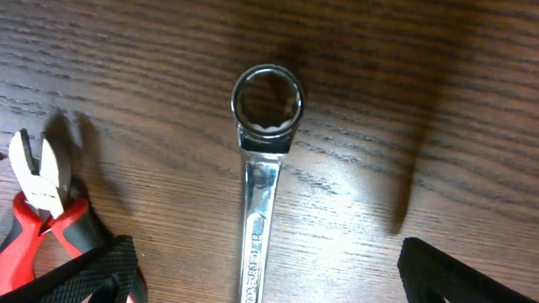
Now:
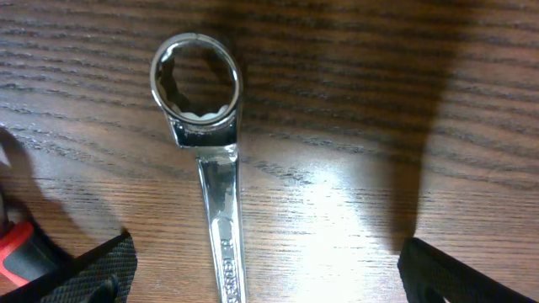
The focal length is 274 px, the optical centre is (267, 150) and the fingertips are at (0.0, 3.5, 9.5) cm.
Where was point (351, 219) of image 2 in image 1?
[366, 229]
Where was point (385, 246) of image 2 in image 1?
[392, 257]
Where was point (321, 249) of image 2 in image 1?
[335, 254]
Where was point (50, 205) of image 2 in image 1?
[106, 187]
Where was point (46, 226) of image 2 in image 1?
[98, 205]
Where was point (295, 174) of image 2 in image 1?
[324, 184]
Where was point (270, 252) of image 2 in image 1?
[289, 251]
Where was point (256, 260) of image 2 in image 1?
[275, 257]
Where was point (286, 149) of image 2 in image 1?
[321, 162]
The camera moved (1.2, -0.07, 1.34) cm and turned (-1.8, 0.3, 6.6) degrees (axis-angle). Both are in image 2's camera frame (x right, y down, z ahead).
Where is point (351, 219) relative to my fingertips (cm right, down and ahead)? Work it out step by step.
Match in image 1: (366, 229)
Lens distortion: small
Without the rotation = (366, 229) rotated by (1.8, -0.3, -6.6) degrees = (371, 208)
Disparity in x = 371 − 351 = 20 px
Pixels from centre = 371 − 267 = 104 px
Depth = (focal length × move right − pixels from centre × move ahead) ÷ disparity = (274 × 1.2 − 104 × 1.34) ÷ 20 = (328.8 − 139.36) ÷ 20 = 189.44 ÷ 20 = 9.5 cm
Right of the camera = (x − centre x) × depth ÷ focal length = (351 − 267) × 9.5 ÷ 274 = 2.9 cm
Down from the camera = (y − centre y) × depth ÷ focal length = (219 − 150) × 9.5 ÷ 274 = 2.4 cm
From the fingertips = (right, down, depth) − fingertips = (2.9, 2.4, 9.5) − (0.0, 3.5, 9.5) = (2.9, -1.1, 0.0) cm
Between the fingers? maybe
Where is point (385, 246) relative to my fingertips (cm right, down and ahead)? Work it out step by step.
Match in image 1: (392, 257)
Lens distortion: small
Without the rotation = (392, 257) rotated by (1.8, -0.3, -6.6) degrees = (400, 232)
Disparity in x = 400 − 385 = 15 px
Pixels from centre = 400 − 267 = 133 px
Depth = (focal length × move right − pixels from centre × move ahead) ÷ disparity = (274 × 1.2 − 133 × 1.34) ÷ 15 = (328.8 − 178.22) ÷ 15 = 150.58 ÷ 15 = 10.0 cm
Right of the camera = (x − centre x) × depth ÷ focal length = (385 − 267) × 10.0 ÷ 274 = 4.3 cm
Down from the camera = (y − centre y) × depth ÷ focal length = (246 − 150) × 10.0 ÷ 274 = 3.5 cm
From the fingertips = (right, down, depth) − fingertips = (4.3, 3.5, 10.0) − (0.0, 3.5, 9.5) = (4.3, 0.0, 0.5) cm
Between the fingers? maybe
